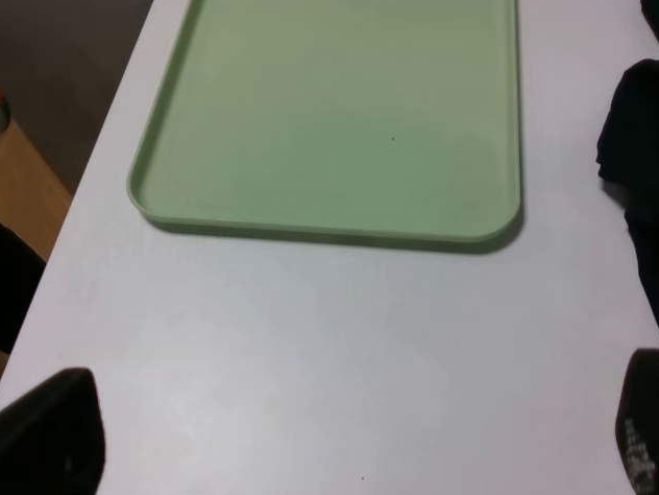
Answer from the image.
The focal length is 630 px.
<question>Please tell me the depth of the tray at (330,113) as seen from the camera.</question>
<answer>45.3cm</answer>
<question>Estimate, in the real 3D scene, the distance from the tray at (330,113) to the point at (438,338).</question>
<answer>18.2cm</answer>
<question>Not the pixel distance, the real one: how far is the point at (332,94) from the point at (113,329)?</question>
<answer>22.2cm</answer>
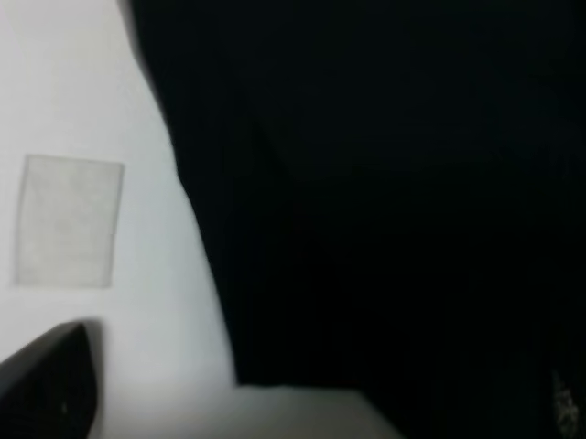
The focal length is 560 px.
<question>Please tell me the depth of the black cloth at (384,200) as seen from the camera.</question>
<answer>13.9cm</answer>
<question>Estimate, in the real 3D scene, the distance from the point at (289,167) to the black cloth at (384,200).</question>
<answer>2.6cm</answer>
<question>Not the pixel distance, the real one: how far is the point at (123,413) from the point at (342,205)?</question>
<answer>6.8cm</answer>
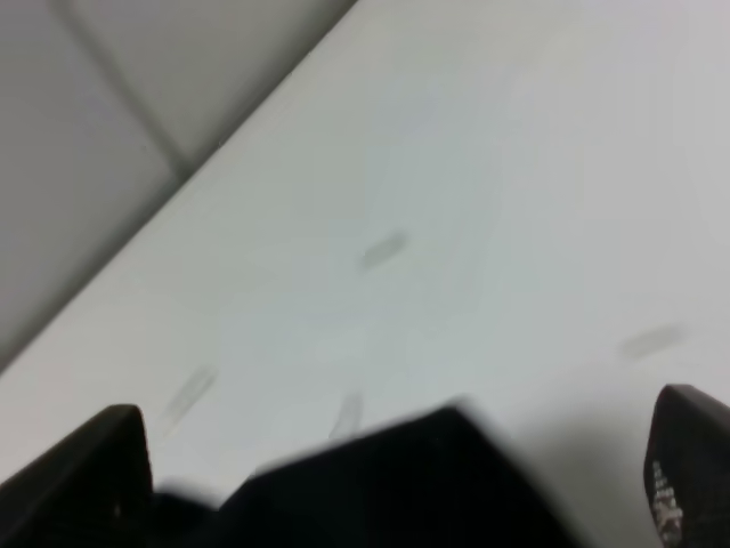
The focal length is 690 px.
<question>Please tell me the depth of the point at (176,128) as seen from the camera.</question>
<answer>57.2cm</answer>
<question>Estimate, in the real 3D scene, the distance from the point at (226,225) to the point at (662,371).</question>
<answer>33.1cm</answer>
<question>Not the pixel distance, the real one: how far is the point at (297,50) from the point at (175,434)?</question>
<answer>40.4cm</answer>
